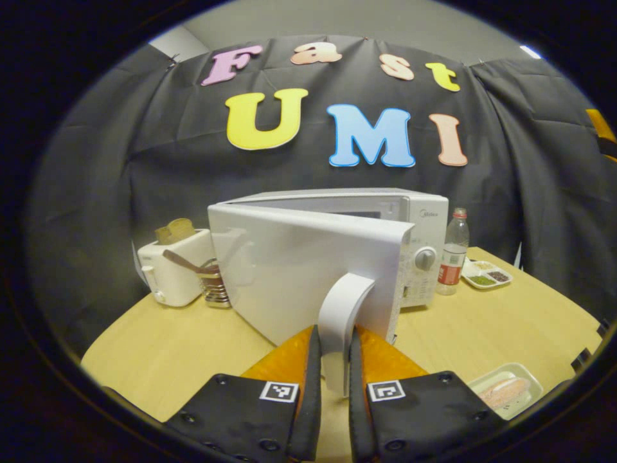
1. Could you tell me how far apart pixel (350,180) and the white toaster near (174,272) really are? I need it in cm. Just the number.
70.8
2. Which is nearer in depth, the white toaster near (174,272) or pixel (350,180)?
white toaster near (174,272)
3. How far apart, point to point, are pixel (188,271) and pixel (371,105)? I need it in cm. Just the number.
96.6
